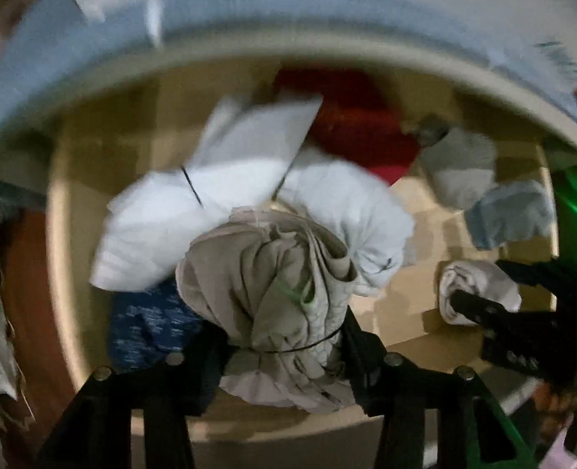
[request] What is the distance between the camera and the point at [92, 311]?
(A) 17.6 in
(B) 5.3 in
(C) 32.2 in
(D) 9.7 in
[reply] B
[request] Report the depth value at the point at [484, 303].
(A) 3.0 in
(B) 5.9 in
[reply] B
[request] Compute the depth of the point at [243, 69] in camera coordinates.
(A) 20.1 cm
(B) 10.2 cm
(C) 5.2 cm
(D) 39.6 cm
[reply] A
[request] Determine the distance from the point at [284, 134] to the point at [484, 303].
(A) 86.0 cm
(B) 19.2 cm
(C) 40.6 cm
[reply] B
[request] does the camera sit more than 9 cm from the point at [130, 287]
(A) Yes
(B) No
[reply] A
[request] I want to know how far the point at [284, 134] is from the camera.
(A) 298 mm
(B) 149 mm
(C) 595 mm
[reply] B
